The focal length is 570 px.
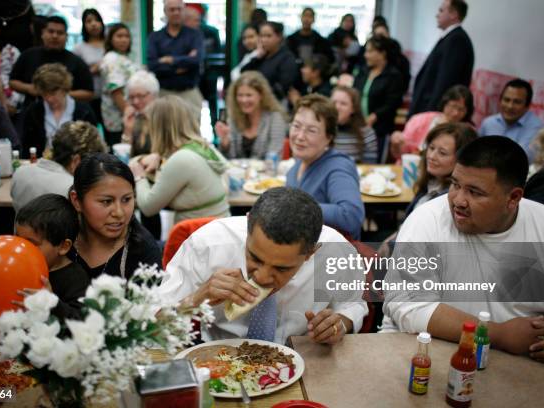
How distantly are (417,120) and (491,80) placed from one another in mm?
1565

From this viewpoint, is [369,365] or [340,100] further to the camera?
[340,100]

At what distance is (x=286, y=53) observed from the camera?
704cm

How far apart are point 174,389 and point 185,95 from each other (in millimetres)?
6160

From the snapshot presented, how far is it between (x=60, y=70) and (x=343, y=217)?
275cm

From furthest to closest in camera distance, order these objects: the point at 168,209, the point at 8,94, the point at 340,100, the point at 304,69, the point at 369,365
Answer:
the point at 304,69 > the point at 8,94 > the point at 340,100 > the point at 168,209 > the point at 369,365

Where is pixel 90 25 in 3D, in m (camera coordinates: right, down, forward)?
(-2.11, -2.08, 6.59)

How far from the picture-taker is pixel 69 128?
3209 millimetres

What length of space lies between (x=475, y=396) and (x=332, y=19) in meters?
8.69

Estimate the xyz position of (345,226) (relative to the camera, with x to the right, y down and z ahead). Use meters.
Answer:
(0.40, 0.12, 3.15)

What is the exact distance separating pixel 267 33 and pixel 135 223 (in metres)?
4.86

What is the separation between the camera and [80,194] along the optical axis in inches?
95.4

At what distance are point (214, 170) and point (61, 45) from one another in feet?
10.0

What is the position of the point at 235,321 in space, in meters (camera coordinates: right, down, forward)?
(-0.14, 0.44, 2.11)

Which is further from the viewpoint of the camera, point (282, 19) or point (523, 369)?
point (282, 19)

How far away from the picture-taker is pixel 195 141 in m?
3.64

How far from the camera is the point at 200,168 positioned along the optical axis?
137 inches

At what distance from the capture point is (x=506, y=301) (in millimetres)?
2252

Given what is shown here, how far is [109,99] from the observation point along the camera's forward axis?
6.14 meters

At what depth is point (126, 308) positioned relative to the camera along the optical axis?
124 centimetres

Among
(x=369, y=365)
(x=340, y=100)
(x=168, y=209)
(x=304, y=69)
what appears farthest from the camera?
(x=304, y=69)

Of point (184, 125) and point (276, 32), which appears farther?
point (276, 32)

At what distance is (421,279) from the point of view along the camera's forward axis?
2.21 metres
